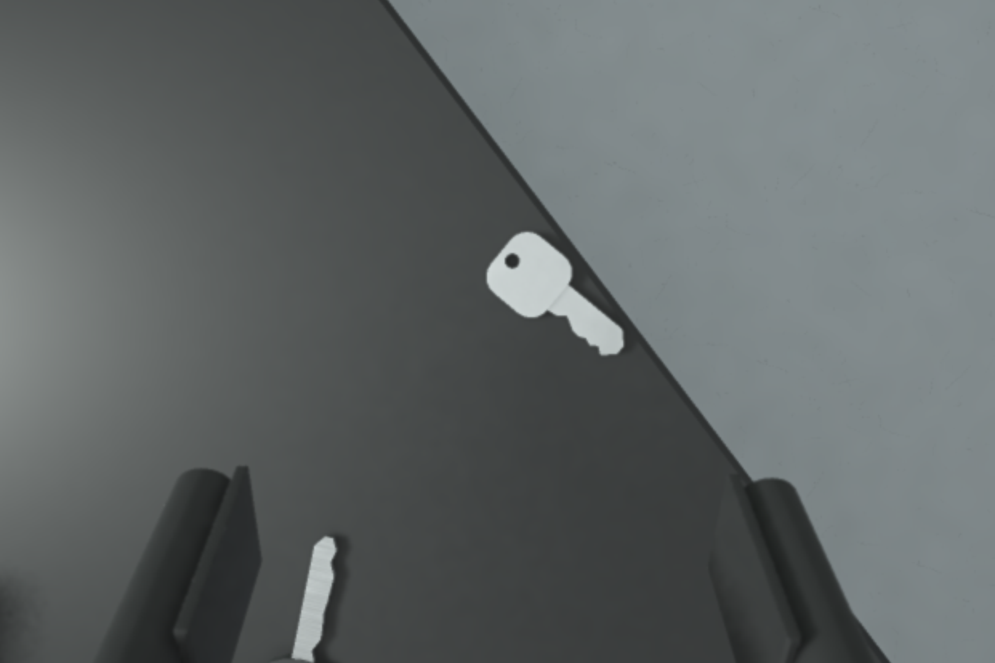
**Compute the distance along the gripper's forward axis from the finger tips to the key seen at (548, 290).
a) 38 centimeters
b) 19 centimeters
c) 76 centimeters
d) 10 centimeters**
d

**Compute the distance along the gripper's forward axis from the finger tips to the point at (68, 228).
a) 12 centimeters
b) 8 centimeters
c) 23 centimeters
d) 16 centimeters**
a

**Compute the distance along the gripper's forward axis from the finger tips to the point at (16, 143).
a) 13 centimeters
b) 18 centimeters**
a

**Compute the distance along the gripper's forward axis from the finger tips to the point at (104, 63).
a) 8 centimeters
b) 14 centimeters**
b

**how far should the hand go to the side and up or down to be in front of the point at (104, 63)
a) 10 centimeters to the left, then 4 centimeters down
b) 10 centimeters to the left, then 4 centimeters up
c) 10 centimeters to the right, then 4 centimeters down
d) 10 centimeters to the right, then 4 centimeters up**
b

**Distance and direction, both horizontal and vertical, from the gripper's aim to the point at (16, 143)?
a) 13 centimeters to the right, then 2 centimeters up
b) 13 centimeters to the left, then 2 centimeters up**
b

